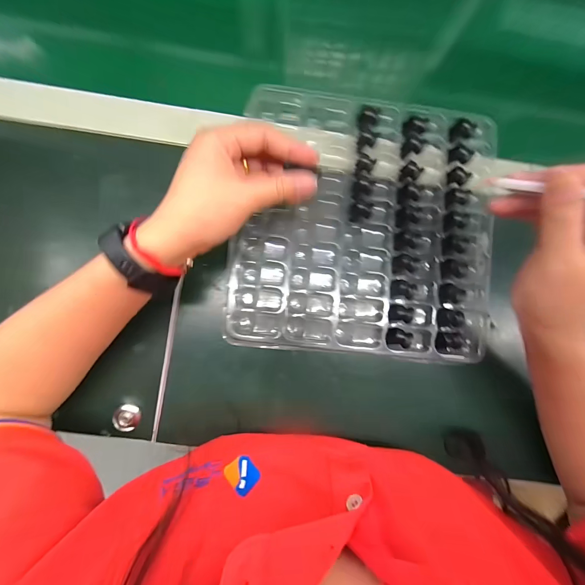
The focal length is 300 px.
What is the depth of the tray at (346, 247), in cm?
31.1
